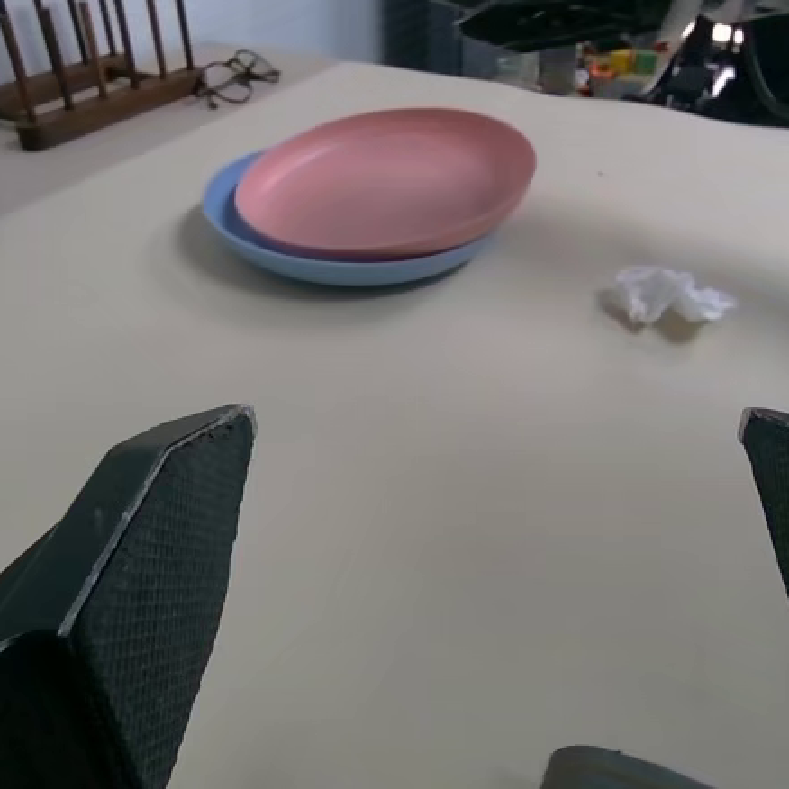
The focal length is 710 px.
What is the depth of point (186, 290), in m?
0.397
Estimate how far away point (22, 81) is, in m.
0.588
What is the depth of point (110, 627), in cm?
6.3
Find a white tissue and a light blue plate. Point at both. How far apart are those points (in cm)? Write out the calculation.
White tissue: pixel (649, 292), depth ≈ 39.5 cm
Light blue plate: pixel (344, 274), depth ≈ 38.7 cm
Gap in the image plane ≈ 16.8 cm
Depth gap = 39.5 − 38.7 = 0.8 cm
Distance = √(gap in the image plane² + depth gap²) = √(16.8² + 0.8²) = 16.8 cm
